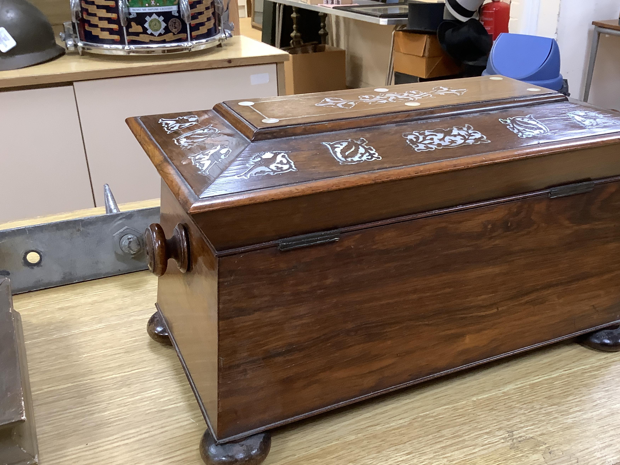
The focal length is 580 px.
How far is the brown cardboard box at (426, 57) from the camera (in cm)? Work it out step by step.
Edges: (393, 59), (459, 67)
Real size ≈ 29.0 cm
Size in the image = √((459 - 393)² + (67 - 59)²) = 66 px
Distance = focal length · real size / size in the image = 580 · 29.0 / 66 = 254.8 cm
